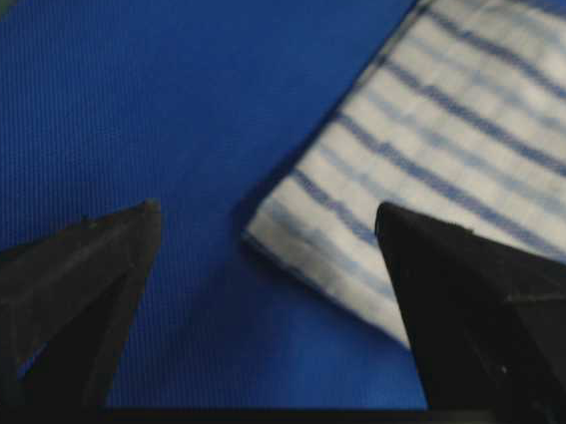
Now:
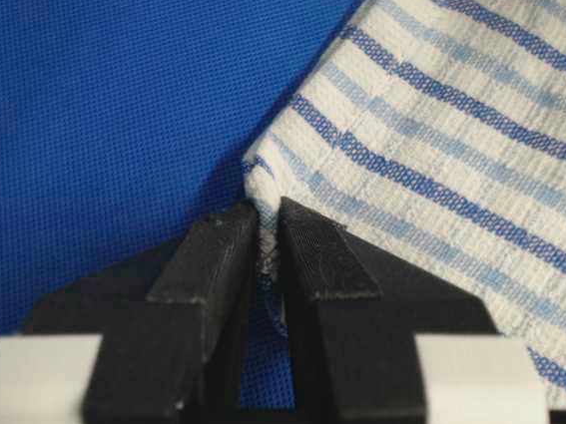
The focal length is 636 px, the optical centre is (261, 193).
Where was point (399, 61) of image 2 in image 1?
[425, 84]
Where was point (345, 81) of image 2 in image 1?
[383, 100]
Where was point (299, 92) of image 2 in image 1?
[341, 111]
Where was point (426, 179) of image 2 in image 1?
[445, 182]
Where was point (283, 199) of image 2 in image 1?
moved
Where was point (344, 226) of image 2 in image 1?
moved
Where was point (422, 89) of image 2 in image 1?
[445, 109]
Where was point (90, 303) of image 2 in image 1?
on the gripper
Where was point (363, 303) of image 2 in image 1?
on the gripper
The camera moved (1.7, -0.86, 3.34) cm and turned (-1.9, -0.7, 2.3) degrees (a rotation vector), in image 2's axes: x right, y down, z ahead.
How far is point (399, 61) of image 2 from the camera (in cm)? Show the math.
Match in image 1: (425, 84)
Lens distortion: small
Corrected for the turn = (425, 84) rotated by (1.9, 0.7, -2.3) degrees = (429, 55)
Parallax in x = 429 - 399 = 30 px
Pixels from centre = 429 - 261 = 168 px
Depth = (focal length * move right - pixels from centre * move ahead) / parallax = (636 * 1.7 - 168 * 3.34) / 30 = (1081.2 - 561.12) / 30 = 520.08 / 30 = 17.3 cm
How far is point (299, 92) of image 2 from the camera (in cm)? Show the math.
Match in image 1: (341, 111)
Lens distortion: small
Corrected for the turn = (341, 111) rotated by (1.9, 0.7, -2.3) degrees = (346, 86)
Parallax in x = 346 - 299 = 47 px
Pixels from centre = 346 - 261 = 85 px
Depth = (focal length * move right - pixels from centre * move ahead) / parallax = (636 * 1.7 - 85 * 3.34) / 47 = (1081.2 - 283.9) / 47 = 797.3 / 47 = 17.0 cm
